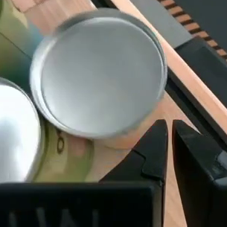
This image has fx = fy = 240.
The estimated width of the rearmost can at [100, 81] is 6.6 cm.
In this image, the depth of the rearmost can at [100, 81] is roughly 11.8 cm.
